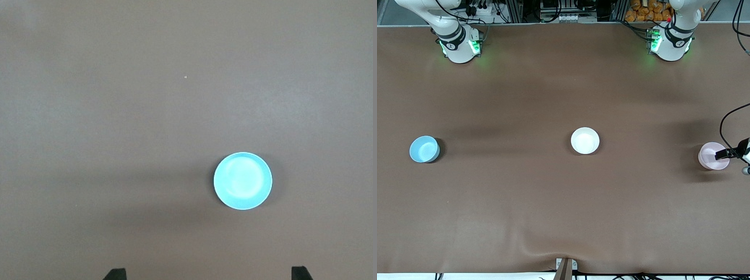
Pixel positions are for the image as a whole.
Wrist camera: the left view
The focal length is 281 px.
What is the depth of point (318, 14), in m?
0.57
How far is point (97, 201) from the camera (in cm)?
63.5
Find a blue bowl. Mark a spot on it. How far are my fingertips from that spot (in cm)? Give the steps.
Where the fingertips would meet: pixel (209, 272), depth ≈ 16.4 cm
Blue bowl: pixel (243, 181), depth ≈ 61.2 cm
Ahead = object depth - fingertip depth = 61.2 - 16.4 = 44.8 cm
Right of the fingertips ≈ 4.4 cm
Down from the fingertips ≈ -3.6 cm
Distance = sqrt(ahead^2 + right^2 + down^2) = sqrt(44.8^2 + 4.4^2 + (-3.6)^2) = 45.2 cm
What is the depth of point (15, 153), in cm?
62.5
